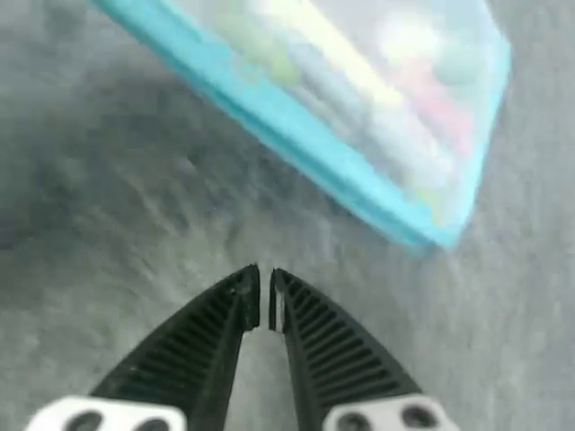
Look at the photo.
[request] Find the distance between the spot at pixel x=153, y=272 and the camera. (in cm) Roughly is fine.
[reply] approximately 17 centimeters
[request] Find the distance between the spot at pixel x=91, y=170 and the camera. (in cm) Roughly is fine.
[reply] approximately 17 centimeters
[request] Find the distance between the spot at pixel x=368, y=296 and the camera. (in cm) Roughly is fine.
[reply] approximately 20 centimeters
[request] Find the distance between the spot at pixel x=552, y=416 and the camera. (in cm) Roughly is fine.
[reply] approximately 23 centimeters
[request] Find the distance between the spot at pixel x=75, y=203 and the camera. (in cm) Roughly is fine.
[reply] approximately 17 centimeters
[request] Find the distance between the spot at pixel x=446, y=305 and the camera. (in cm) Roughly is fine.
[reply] approximately 22 centimeters
